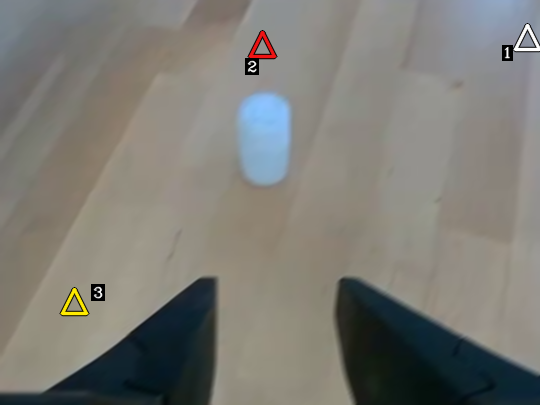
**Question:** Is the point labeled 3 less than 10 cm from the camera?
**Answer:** nope

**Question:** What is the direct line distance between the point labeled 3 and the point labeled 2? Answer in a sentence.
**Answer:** The distance separating the point labeled 3 and the point labeled 2 is roughly 25.4 cm.

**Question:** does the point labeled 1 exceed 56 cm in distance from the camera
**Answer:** nope

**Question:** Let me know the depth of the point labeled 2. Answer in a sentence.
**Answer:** The estimated depth of the point labeled 2 from the camera is 40.6 cm.

